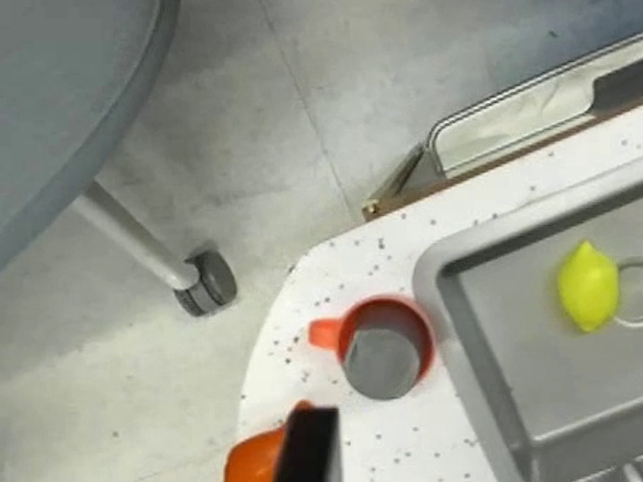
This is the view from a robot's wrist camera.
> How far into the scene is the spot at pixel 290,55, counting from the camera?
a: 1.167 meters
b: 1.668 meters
a
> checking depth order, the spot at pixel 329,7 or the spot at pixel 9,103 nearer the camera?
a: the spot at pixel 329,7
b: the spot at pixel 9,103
b
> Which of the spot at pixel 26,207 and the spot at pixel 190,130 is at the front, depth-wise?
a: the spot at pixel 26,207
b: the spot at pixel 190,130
a
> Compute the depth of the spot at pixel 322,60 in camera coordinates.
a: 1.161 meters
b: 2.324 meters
a
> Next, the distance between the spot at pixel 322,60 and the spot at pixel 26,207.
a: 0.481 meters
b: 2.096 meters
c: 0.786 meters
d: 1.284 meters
a
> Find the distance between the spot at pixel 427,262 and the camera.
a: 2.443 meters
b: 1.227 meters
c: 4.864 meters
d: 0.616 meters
d
